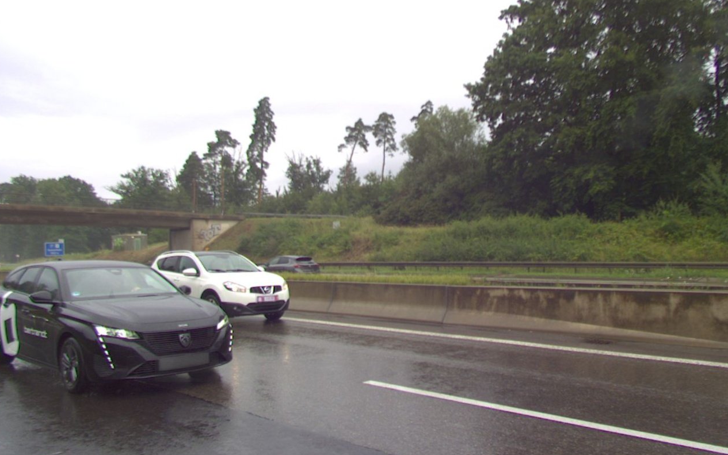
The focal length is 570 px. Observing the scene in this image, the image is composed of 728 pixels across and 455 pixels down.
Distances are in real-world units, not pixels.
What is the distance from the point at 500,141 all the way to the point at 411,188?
578 inches

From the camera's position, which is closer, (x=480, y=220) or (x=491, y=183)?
(x=480, y=220)

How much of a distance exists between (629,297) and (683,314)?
33.8 inches

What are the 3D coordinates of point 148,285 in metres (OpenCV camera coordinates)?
(-3.04, 0.80, 8.25)

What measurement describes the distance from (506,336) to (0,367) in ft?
26.5

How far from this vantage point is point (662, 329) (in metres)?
8.90

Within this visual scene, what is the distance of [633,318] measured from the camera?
9.23 m

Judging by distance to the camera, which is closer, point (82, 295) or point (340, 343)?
point (82, 295)

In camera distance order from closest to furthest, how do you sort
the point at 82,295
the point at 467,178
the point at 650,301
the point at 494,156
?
1. the point at 82,295
2. the point at 650,301
3. the point at 494,156
4. the point at 467,178

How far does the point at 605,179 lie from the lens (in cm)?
4169

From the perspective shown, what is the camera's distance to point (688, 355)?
858 cm

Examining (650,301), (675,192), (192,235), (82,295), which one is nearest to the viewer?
(82,295)

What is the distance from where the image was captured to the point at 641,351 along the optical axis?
9058mm

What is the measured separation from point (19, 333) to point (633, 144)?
4239 cm

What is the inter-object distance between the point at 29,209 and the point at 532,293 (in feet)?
188

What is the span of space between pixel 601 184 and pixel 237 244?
4111cm

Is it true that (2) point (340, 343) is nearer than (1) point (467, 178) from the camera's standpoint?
Yes

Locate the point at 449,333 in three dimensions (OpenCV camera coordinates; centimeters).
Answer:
(173, 206, 1135)

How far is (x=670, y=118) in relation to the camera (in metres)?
37.6

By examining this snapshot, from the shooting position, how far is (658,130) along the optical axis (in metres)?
37.8

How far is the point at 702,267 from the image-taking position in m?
28.1

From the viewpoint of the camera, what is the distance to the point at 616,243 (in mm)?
35169

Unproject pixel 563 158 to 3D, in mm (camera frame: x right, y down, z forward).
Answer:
(16178, -5396, 45899)
